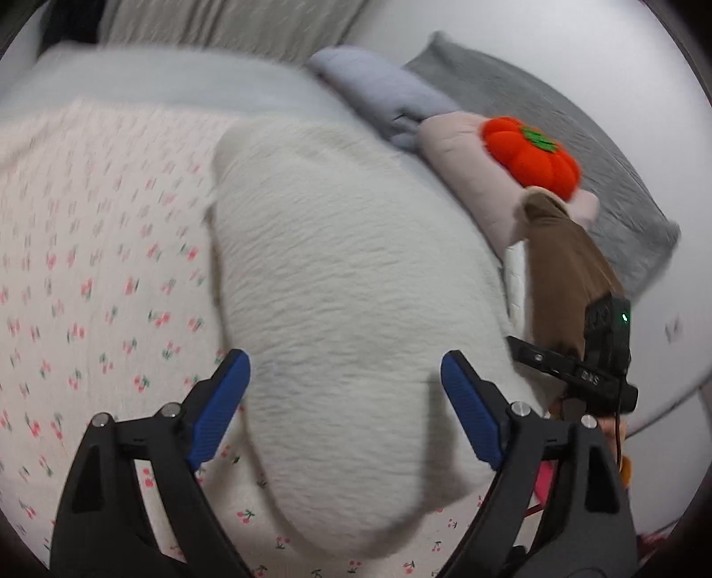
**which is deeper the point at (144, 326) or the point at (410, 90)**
the point at (410, 90)

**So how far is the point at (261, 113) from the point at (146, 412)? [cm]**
approximately 64.4 centimetres

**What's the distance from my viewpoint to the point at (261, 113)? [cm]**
approximately 53.6 centimetres

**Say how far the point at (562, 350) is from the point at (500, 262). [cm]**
approximately 35.2 centimetres

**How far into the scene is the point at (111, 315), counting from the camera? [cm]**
approximately 16.0 centimetres

